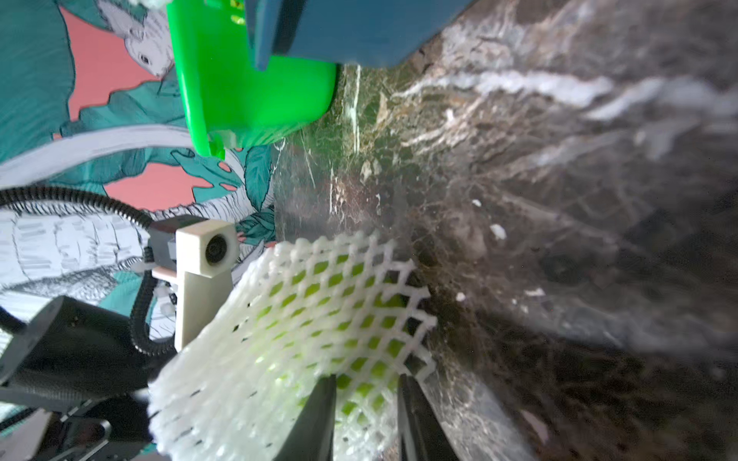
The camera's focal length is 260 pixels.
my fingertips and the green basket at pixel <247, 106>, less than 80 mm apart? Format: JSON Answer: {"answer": false}
